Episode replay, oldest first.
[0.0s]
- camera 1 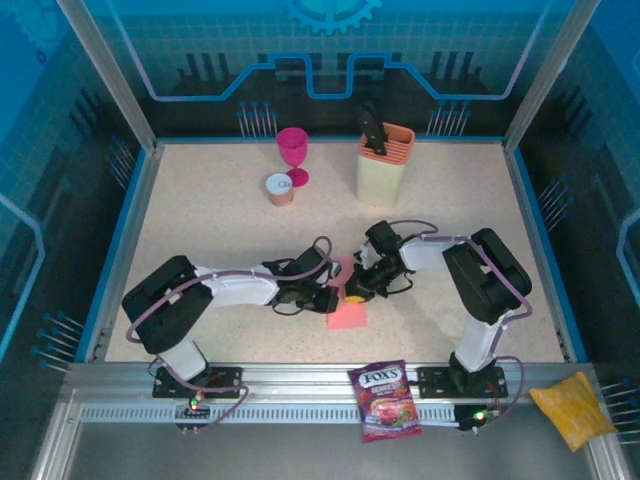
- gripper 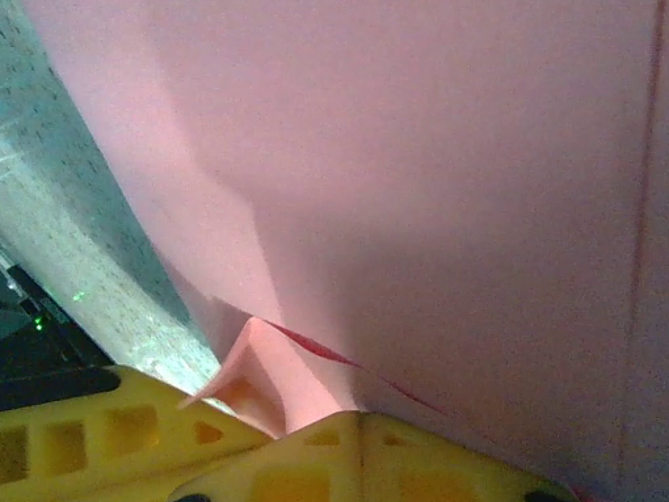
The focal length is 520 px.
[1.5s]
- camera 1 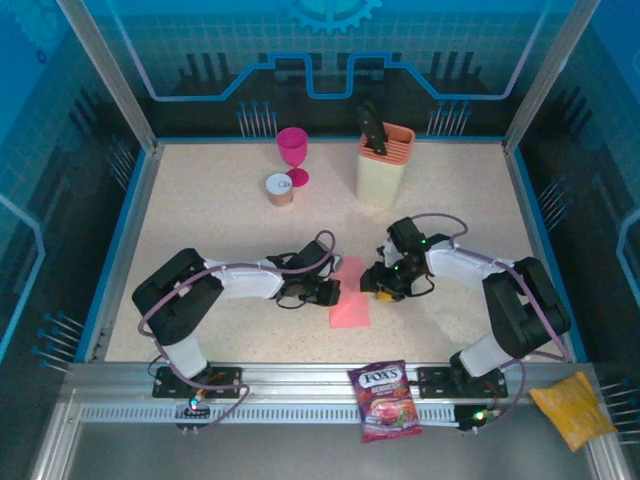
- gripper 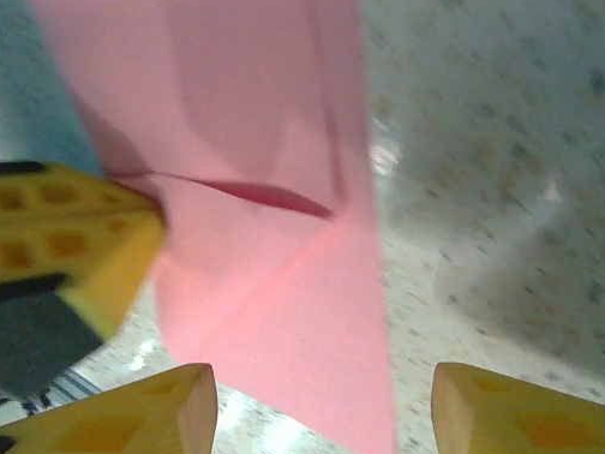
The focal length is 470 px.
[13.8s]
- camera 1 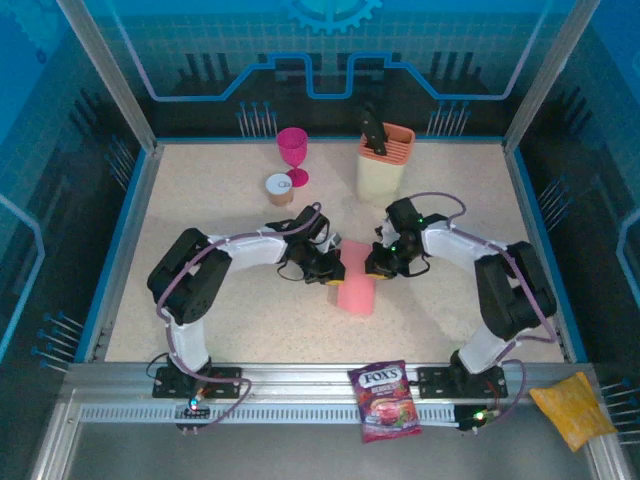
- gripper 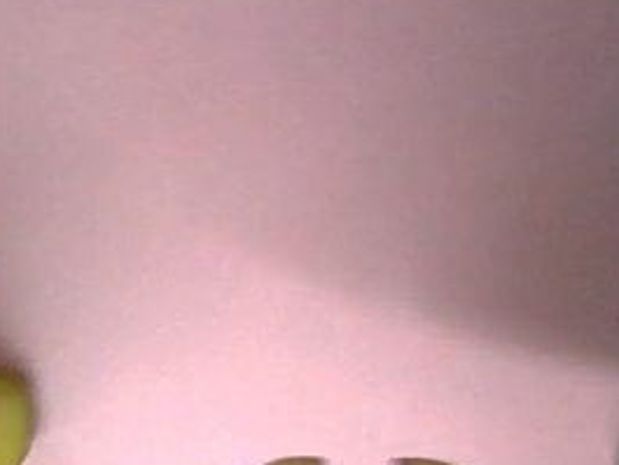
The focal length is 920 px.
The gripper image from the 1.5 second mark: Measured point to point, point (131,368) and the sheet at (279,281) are 15 cm apart.
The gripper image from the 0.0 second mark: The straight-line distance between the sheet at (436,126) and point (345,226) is 2 cm.
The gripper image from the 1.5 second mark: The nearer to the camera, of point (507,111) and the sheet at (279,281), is point (507,111).
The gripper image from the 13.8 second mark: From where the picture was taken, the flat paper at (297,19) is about 10 cm away.
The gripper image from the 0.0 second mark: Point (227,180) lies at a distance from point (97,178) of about 7 cm.
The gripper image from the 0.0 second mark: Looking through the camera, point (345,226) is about 7 cm away.
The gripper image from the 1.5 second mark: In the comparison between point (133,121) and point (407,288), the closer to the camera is point (407,288).
